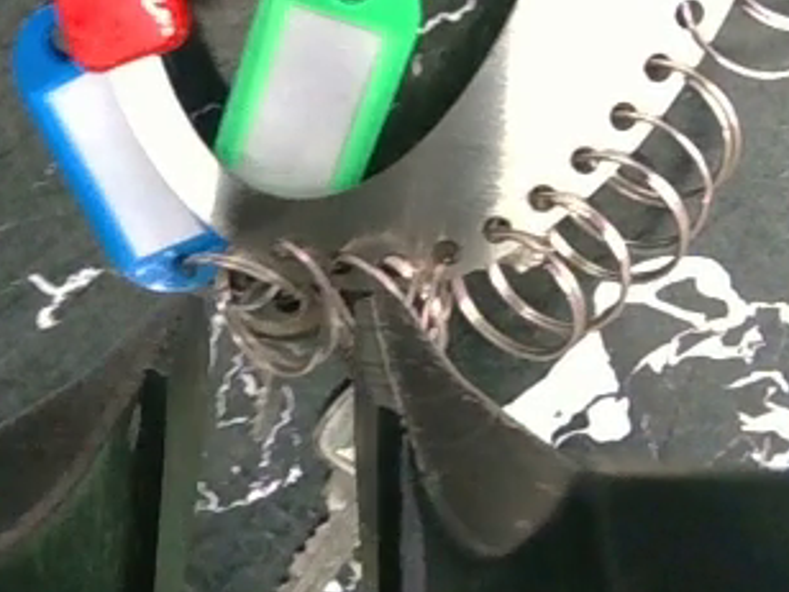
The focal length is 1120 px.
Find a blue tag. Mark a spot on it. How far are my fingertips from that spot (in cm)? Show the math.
Where the fingertips would meet: pixel (273, 317), depth ≈ 14.9 cm
Blue tag: pixel (144, 226), depth ≈ 17.2 cm
Ahead = object depth − fingertip depth = 17.2 − 14.9 = 2.3 cm
Right of the fingertips ≈ -2.1 cm
Down from the fingertips ≈ -1.1 cm
Distance = √(ahead² + right² + down²) = √(2.3² + (-2.1)² + (-1.1)²) = 3.3 cm
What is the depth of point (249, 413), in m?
0.189
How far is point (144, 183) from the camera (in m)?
0.169
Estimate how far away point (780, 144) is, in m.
0.158
